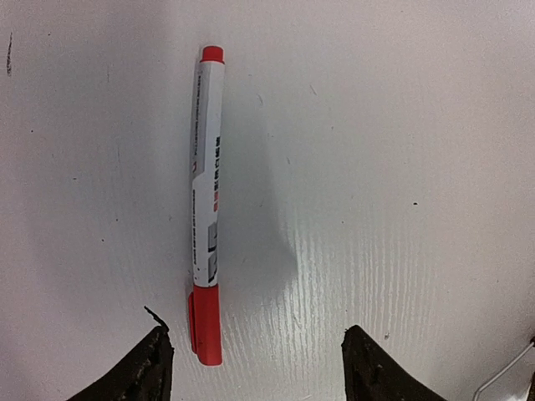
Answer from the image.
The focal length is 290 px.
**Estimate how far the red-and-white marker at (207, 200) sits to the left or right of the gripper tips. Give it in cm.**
2.3 centimetres to the left

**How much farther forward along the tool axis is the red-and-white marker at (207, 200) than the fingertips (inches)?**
Approx. 1.8 inches

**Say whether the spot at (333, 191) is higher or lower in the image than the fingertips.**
Higher

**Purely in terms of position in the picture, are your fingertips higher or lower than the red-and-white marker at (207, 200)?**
Lower

